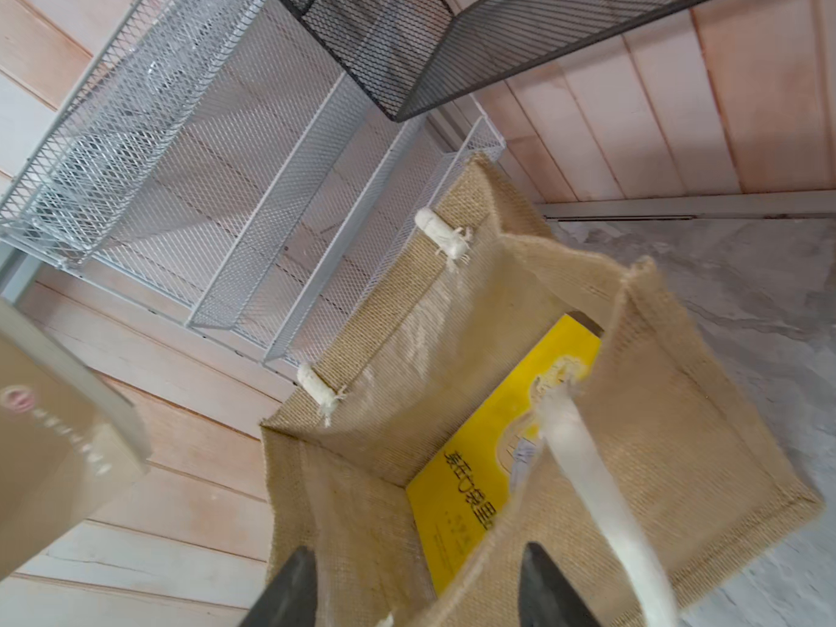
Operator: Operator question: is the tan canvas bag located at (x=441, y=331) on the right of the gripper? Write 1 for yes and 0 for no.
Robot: 1
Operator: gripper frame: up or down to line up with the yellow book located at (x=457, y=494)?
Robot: down
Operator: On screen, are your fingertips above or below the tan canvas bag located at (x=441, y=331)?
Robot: below
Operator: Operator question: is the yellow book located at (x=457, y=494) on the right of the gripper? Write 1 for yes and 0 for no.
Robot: 1
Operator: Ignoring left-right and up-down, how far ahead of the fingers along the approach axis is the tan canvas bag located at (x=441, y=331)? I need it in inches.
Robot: 8in
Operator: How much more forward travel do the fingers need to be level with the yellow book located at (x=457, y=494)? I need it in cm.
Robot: 18cm
